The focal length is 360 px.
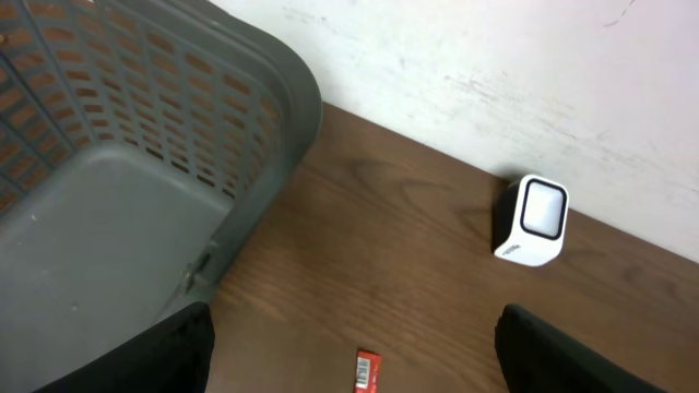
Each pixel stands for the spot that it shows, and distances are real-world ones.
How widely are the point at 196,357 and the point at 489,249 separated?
0.548 meters

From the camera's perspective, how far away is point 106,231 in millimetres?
435

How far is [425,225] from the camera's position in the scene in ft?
1.818

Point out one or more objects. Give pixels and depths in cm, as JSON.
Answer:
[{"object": "grey basket", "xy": [109, 109], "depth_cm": 42.2}]

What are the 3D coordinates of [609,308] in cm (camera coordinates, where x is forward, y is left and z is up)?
(58.1, -42.7, -18.5)

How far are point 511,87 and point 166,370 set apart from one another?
516 mm

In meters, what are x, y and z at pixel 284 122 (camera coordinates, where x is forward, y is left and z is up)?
(0.273, 0.052, 0.057)

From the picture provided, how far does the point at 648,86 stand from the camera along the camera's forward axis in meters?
0.423

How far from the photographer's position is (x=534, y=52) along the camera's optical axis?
43.1cm

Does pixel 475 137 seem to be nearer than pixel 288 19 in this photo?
No

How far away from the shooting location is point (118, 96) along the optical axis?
1.294 ft

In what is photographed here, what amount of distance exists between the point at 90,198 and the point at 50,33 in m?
0.198

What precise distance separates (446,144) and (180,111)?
41.9cm

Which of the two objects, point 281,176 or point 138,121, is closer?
point 281,176

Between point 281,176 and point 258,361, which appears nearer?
point 281,176

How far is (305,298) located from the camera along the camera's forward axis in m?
0.459

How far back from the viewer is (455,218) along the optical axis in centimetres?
57.4

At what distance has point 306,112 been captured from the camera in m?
0.265
